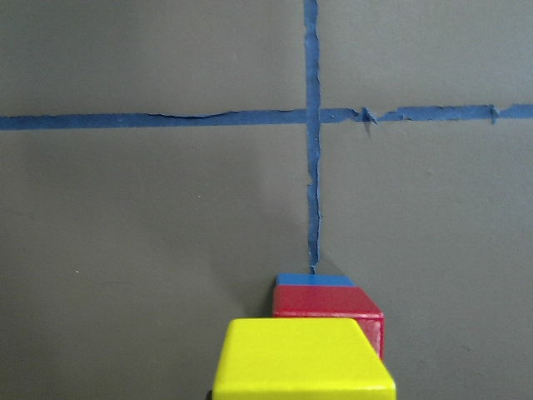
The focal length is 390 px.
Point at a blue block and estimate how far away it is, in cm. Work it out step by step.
Position in the image: (301, 279)
Opposite edges: (277, 278), (351, 281)
Span in the image = √((351 − 277)² + (281 − 278)²) = 74 px
Actual span ≈ 4.9 cm
Depth = focal length × actual span / span in the image = 390 × 4.9 / 74 = 25.8 cm
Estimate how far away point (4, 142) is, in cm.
27.5
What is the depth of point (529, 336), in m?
0.276
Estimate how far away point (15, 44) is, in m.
0.273
